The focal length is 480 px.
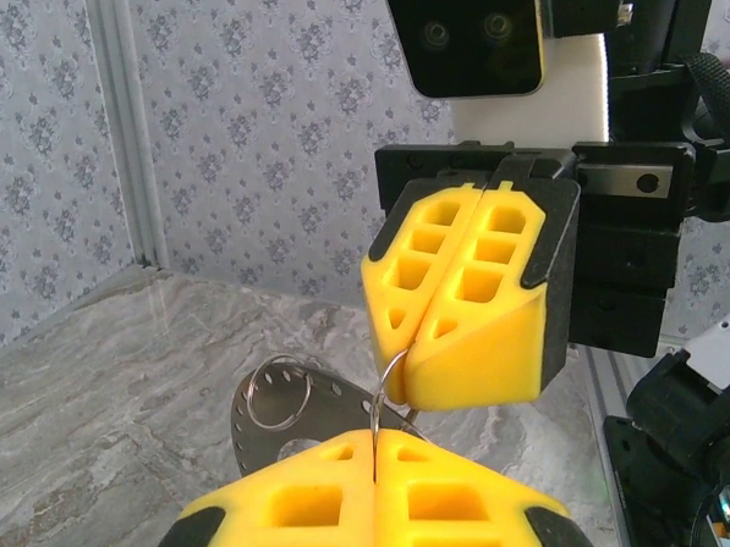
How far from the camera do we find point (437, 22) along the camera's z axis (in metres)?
0.14

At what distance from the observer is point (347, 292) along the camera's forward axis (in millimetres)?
818

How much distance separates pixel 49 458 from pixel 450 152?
49.7cm

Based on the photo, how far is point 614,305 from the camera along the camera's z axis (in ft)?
0.52

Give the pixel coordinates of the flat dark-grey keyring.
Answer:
(256,426)

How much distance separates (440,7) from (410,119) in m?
0.56

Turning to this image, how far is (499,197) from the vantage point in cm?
13.6

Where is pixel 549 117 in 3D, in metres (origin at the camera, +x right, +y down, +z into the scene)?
(0.060, -0.051, 0.156)

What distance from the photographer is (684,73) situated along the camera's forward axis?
0.684 ft

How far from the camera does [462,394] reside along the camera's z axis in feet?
0.38

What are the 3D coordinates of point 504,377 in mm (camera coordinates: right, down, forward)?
(34, 26, 118)

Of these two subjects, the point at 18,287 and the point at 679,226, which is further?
the point at 18,287

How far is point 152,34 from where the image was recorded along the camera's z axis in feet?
2.32

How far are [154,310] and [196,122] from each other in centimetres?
29.9

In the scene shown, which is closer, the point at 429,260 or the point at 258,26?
the point at 429,260

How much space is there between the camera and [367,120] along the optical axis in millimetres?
685

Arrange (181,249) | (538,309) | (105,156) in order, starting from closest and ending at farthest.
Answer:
(538,309), (105,156), (181,249)

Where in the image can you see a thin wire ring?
(278,390)

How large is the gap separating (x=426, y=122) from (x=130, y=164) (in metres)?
0.49
